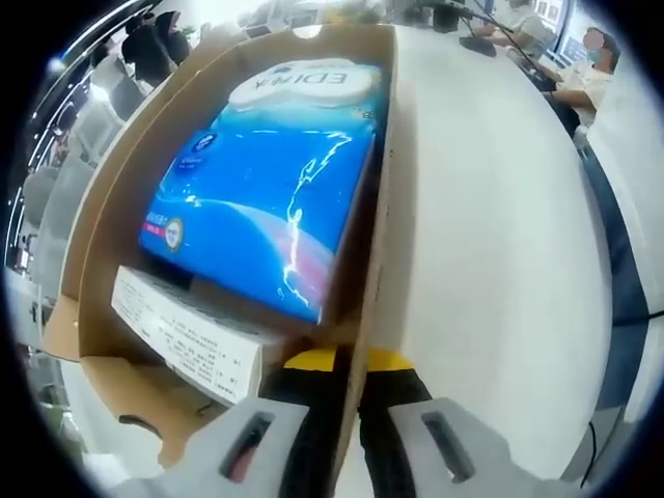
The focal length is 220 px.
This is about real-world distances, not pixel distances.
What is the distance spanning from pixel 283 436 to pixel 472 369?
11.7 centimetres

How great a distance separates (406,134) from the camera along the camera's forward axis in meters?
0.161

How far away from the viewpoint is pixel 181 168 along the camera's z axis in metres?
0.102

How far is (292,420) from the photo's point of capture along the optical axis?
48mm

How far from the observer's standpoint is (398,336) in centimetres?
11.6

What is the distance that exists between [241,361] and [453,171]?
0.178 metres

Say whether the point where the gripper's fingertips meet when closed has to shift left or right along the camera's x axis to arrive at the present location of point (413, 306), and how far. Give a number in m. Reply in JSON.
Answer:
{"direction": "right", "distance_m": 0.043}

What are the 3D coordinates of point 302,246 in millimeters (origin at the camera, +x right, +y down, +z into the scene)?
(-15, -2, 82)

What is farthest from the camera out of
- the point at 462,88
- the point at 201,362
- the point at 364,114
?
the point at 462,88

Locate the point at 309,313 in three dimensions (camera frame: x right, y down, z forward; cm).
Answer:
(-1.2, 2.3, 7.8)

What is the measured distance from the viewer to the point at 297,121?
10.9 centimetres

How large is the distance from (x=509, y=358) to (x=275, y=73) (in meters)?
0.269

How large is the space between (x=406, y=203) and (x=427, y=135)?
78 mm

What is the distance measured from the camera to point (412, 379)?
7.1cm

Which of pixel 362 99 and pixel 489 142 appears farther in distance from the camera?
pixel 489 142

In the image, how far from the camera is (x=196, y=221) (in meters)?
0.088

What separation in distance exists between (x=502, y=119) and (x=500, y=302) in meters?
0.209

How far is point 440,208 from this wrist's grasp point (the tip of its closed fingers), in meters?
0.107

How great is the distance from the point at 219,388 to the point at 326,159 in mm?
107

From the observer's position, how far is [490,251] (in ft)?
0.409

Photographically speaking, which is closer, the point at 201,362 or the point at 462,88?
the point at 201,362

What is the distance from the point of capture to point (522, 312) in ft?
0.358

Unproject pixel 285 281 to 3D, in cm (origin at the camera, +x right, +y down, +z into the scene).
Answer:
(-2.2, 1.1, 8.0)

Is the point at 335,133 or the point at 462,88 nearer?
the point at 335,133

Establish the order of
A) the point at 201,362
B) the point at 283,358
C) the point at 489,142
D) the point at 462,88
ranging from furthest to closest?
the point at 462,88, the point at 489,142, the point at 283,358, the point at 201,362

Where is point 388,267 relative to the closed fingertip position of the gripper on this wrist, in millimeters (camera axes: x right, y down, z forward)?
(29, -41, 4)

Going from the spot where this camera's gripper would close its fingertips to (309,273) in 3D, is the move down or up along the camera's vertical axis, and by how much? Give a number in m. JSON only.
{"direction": "up", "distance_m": 0.043}
